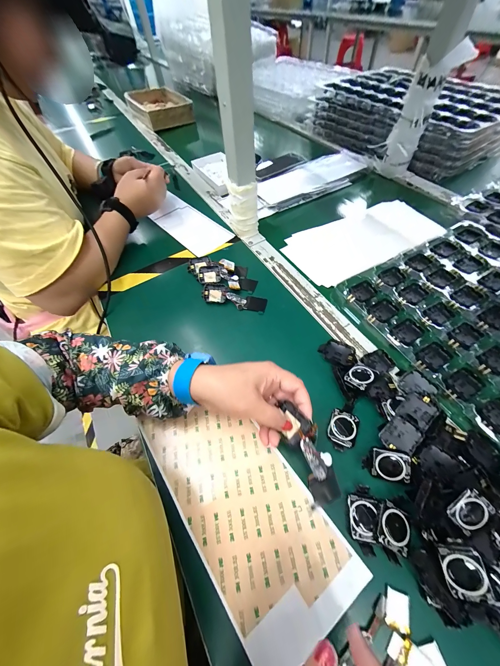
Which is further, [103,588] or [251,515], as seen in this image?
[251,515]

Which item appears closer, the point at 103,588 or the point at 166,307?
the point at 103,588

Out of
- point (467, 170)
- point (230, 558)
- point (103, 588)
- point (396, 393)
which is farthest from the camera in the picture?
point (467, 170)

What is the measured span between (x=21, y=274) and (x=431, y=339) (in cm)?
60.4

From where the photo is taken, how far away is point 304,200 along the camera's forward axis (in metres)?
0.57

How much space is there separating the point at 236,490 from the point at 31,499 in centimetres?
18.3

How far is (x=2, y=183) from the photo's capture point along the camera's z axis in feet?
1.06

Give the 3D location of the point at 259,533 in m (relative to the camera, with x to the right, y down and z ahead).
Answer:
(0.010, 0.207, 0.246)

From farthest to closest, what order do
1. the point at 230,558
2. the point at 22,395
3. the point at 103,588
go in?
the point at 230,558 > the point at 22,395 > the point at 103,588

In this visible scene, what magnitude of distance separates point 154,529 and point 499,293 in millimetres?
557

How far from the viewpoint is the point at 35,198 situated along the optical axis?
14.02 inches

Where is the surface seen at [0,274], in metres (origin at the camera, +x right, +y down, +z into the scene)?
(-0.365, -0.086, 0.349)

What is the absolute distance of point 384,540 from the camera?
0.739 ft

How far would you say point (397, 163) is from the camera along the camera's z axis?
58.2 cm

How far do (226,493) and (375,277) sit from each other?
0.39m

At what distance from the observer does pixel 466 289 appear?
38.7 cm

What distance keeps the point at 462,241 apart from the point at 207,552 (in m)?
0.63

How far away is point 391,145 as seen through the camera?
1.851 feet

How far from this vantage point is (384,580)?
222mm

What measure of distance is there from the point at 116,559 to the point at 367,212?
0.70 m

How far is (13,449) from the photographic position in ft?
0.52

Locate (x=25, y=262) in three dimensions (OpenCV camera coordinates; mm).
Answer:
(-325, -102, 344)
